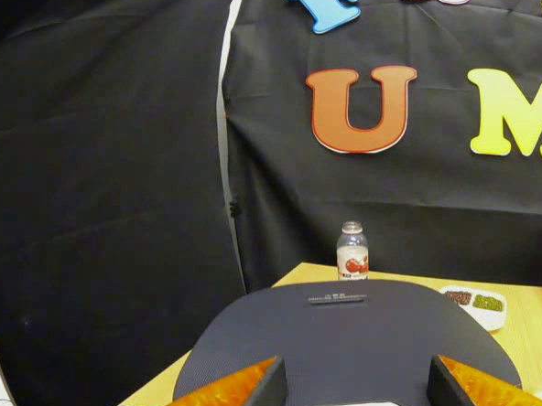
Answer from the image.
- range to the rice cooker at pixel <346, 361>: 0.15 metres
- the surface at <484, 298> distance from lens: 0.46 metres
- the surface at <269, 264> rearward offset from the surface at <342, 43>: 0.21 metres
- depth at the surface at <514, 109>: 0.55 metres
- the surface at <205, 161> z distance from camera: 0.92 metres
